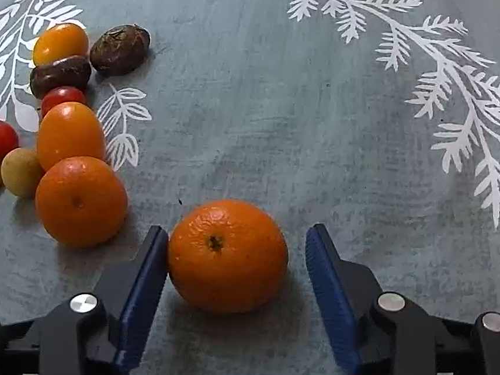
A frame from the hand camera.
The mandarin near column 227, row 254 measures 0.038 meters across.
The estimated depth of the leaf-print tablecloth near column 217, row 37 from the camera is 0.232 meters.
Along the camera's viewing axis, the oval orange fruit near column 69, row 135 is 0.158 meters out.
